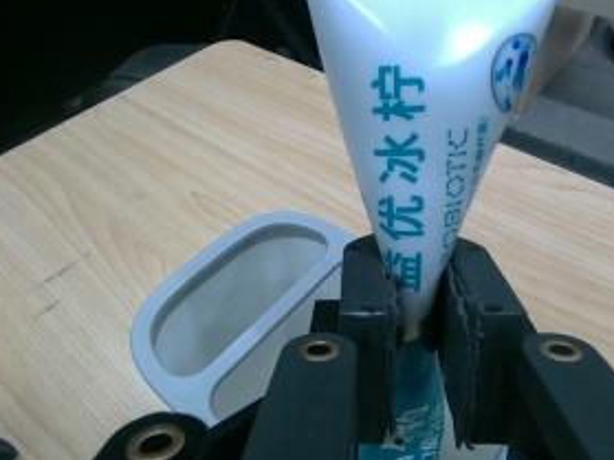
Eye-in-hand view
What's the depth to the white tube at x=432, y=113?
about 69 mm

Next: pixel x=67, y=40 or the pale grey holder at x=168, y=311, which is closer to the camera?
the pale grey holder at x=168, y=311

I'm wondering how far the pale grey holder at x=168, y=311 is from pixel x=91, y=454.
about 128 mm

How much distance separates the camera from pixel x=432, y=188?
about 77 mm

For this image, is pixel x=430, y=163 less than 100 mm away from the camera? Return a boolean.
true

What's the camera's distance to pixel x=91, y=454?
about 241 mm

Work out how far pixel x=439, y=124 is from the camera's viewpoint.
about 70 mm

